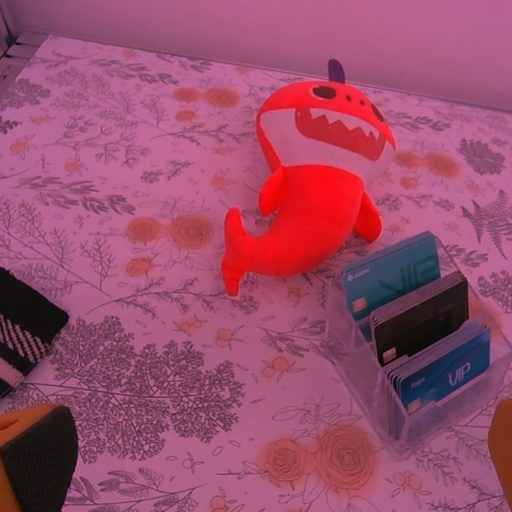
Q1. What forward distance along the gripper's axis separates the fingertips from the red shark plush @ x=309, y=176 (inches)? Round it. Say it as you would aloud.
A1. Eleven inches

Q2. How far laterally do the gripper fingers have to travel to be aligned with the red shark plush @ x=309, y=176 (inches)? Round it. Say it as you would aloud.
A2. One inch to the right

